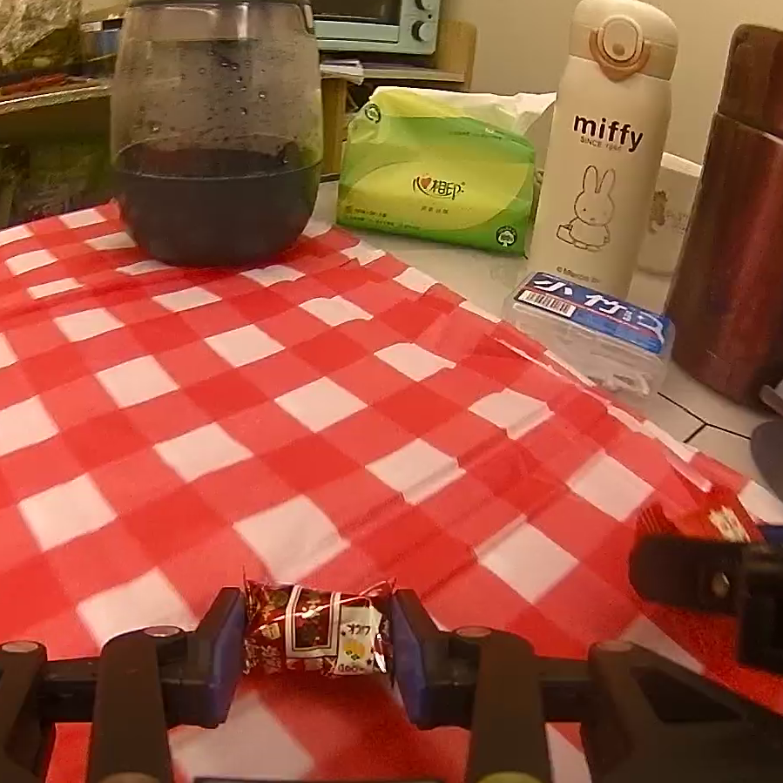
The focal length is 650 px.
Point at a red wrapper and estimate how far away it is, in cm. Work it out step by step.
Location: (295, 627)
Edges: (316, 671), (317, 589)
Size in pixels = √((317 - 316)² + (671 - 589)²) = 82 px
Real size ≈ 2.0 cm
Distance = focal length × real size / size in pixels = 650 × 2.0 / 82 = 15.9 cm
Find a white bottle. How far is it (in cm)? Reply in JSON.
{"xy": [615, 84], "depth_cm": 28.0}
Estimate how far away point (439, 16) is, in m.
1.06
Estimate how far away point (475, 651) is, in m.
0.10
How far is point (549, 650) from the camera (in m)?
0.18
